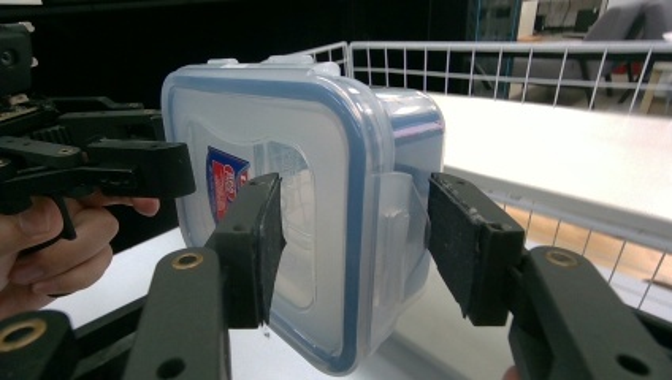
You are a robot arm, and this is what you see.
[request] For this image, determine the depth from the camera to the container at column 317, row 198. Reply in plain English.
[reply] From the lens, the container at column 317, row 198 is about 3.9 inches away.
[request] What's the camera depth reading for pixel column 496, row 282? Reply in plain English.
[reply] Looking through the camera, pixel column 496, row 282 is about 2.9 inches away.
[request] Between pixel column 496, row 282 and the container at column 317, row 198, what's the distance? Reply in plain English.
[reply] The actual distance between pixel column 496, row 282 and the container at column 317, row 198 is close to 2.0 inches.
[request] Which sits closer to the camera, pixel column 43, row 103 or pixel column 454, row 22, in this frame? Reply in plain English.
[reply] Looking at pixel column 43, row 103 and pixel column 454, row 22, the camera sits closer to pixel column 43, row 103.
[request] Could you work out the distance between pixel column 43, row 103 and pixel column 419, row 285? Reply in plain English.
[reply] Straight-line distance, pixel column 43, row 103 to pixel column 419, row 285: 8.3 inches.
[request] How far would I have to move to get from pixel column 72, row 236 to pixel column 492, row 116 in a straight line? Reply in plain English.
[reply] A string stretched from pixel column 72, row 236 to pixel column 492, row 116 would measure 12.5 inches.
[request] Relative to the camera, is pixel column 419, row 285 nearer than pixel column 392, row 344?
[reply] yes
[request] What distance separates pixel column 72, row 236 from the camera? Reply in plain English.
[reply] The range from the camera to pixel column 72, row 236 is 7.0 inches.
